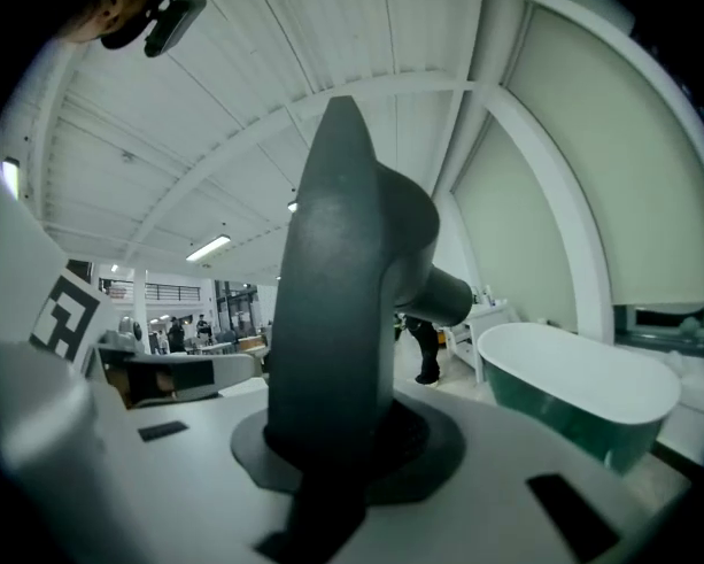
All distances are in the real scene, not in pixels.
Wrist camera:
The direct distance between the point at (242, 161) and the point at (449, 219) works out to 2.99 meters.
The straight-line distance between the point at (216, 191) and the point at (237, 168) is 0.51 meters.
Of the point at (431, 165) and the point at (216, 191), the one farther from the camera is the point at (431, 165).
